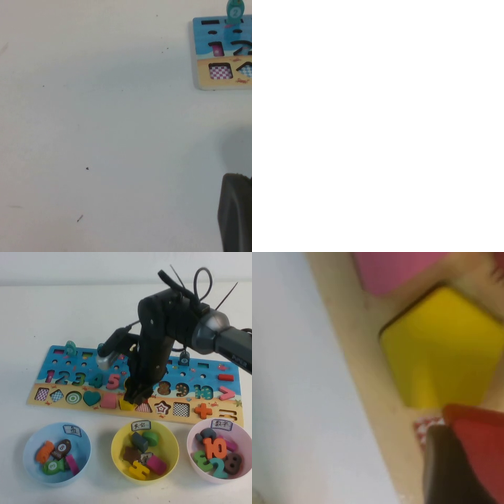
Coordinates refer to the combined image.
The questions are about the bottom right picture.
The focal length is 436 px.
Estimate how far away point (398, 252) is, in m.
0.132
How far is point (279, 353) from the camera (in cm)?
15.3
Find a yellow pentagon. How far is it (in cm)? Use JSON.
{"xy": [443, 345], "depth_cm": 14.0}
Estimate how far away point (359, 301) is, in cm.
14.4
